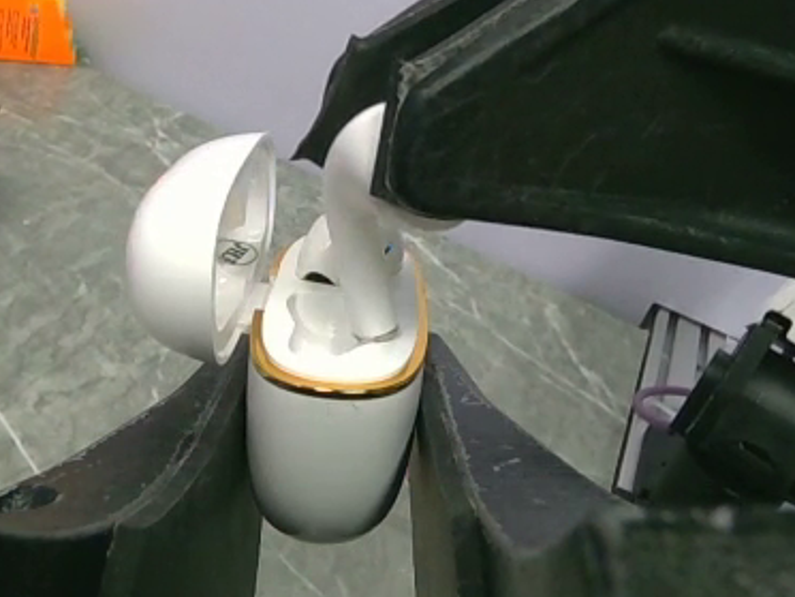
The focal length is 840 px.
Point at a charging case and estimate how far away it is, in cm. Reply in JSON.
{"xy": [330, 394], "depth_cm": 9.9}
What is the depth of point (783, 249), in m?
0.106
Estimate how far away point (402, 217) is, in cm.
9.6
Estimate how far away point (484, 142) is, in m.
0.091
